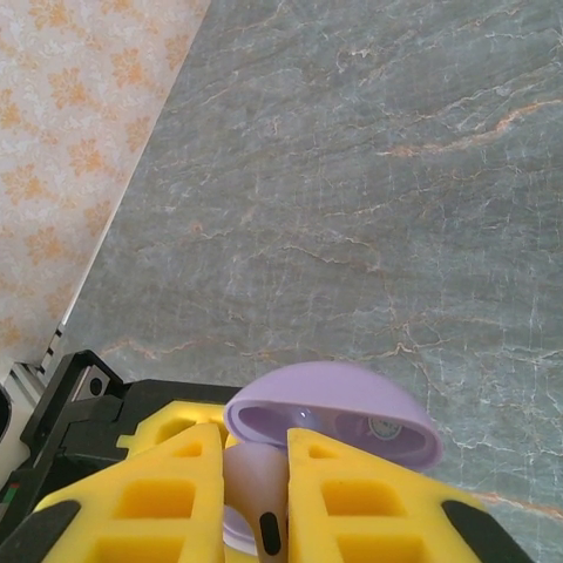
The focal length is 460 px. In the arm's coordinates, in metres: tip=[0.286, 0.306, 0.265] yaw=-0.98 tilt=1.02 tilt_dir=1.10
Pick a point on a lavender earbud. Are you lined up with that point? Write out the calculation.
Lavender earbud: at (257, 516)
Going straight down, the gripper lands at: (513, 459)
Error right in the picture ≈ 0.009 m, ignoring height (the point only appears left of the landing spot because of the viewpoint)
Error up in the picture ≈ -0.011 m
Picture right, in the arm's axes = (cos(yaw), sin(yaw)) = (cos(-0.98), sin(-0.98)) = (0.557, -0.830)
Picture up, in the arm's axes = (-sin(yaw), cos(yaw)) = (0.830, 0.557)
Move = error right × picture right + error up × picture up = 0.009 × (0.557, -0.830) + (-0.011) × (0.830, 0.557) = (-0.004, -0.014) m
Target = tip + move = (0.286, 0.306) + (-0.004, -0.014) = (0.282, 0.292) m
Distance to move = √((-0.004)² + (-0.014)²) = 0.015 m
Lined up (within 0.02 m)? 0.015 < 0.02, so yes
